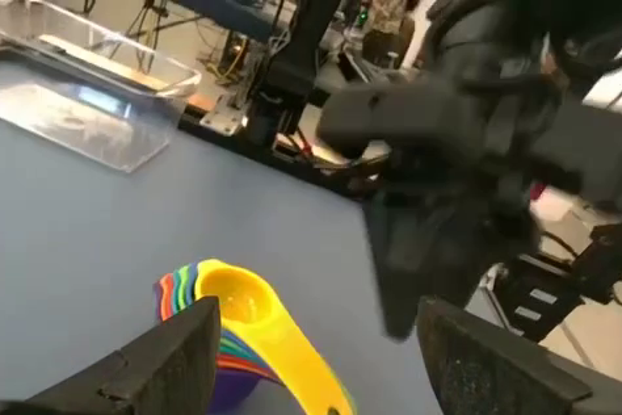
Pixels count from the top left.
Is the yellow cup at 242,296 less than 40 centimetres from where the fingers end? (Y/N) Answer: Y.
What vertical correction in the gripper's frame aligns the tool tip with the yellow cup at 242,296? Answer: 6.5 centimetres down.
